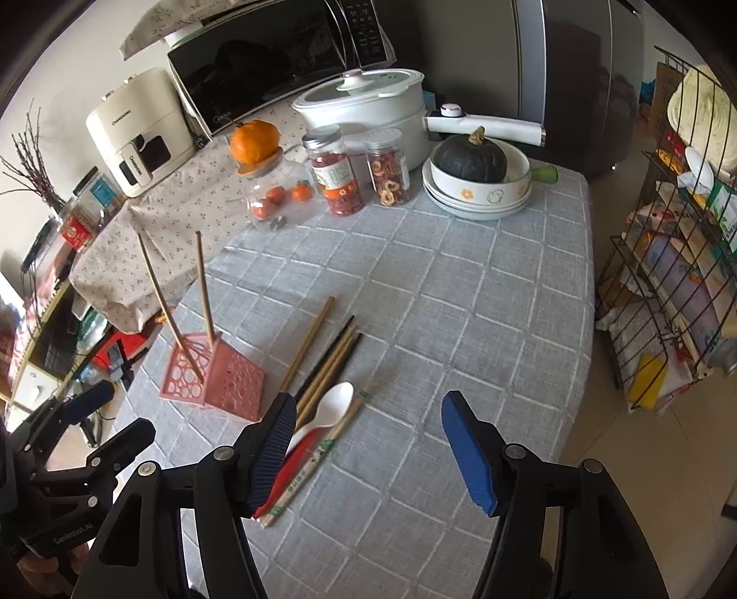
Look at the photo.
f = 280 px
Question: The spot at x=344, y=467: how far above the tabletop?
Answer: 0.0 cm

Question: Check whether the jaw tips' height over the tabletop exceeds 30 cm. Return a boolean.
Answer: False

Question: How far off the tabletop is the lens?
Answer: 28.4 cm

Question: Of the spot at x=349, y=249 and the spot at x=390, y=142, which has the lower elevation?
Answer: The spot at x=349, y=249

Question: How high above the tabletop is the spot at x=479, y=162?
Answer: 9.3 cm

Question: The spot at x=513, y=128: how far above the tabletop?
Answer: 10.1 cm

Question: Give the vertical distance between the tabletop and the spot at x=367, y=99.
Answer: 16.9 cm

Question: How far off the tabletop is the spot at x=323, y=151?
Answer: 12.2 cm

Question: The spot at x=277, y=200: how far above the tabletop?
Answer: 1.5 cm

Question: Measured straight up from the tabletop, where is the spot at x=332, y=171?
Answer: 8.9 cm

